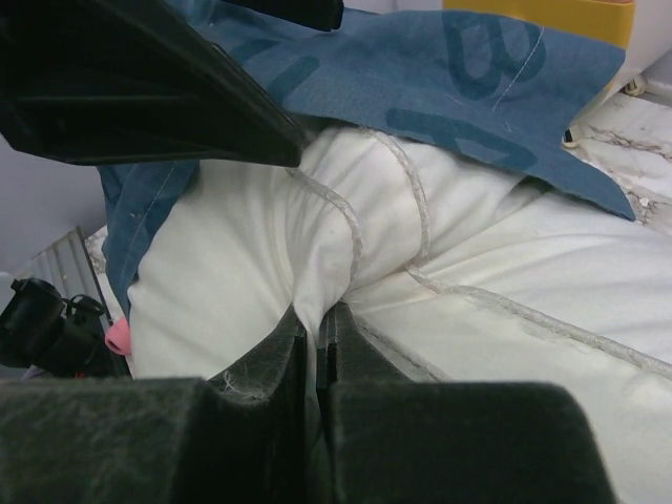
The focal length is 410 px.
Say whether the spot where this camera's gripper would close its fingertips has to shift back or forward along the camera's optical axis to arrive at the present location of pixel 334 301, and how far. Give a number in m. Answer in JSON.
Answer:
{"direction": "back", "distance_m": 0.022}

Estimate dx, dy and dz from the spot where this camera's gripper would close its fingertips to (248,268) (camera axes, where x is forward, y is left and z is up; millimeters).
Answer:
(12, 28, 13)

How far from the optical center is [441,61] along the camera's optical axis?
204 millimetres

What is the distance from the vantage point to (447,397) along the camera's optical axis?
0.034 meters

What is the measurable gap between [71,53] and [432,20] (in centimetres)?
15.9

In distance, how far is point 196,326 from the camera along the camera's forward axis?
0.543 feet

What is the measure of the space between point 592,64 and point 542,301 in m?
0.157

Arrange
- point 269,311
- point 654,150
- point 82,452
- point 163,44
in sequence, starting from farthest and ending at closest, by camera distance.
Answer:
1. point 654,150
2. point 269,311
3. point 163,44
4. point 82,452

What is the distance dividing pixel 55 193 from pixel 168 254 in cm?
64.7

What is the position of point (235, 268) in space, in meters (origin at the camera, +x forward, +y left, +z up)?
(0.164, 0.040, -0.006)

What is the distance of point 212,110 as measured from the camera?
117 millimetres

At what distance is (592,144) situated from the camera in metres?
0.489

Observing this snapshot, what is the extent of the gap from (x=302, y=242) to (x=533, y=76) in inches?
6.59

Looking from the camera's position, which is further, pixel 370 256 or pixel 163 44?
pixel 370 256

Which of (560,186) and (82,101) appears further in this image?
(560,186)

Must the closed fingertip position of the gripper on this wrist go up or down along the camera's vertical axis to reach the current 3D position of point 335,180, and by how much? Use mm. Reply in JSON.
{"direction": "up", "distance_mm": 43}

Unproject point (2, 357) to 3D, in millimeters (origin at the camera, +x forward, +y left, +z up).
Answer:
(442, 363, -112)

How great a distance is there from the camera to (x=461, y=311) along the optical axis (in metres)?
0.138

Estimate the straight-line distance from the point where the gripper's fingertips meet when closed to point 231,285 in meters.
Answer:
0.038

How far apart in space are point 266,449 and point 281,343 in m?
0.046

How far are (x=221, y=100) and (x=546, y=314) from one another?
11.8 cm

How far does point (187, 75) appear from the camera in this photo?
0.107 metres

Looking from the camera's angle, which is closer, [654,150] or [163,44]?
[163,44]

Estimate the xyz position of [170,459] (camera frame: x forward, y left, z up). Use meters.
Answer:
(0.030, 0.012, -0.015)

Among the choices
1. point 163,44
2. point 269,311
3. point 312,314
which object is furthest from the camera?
point 269,311

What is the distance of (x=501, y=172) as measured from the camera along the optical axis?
0.515 ft

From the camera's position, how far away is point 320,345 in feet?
0.324
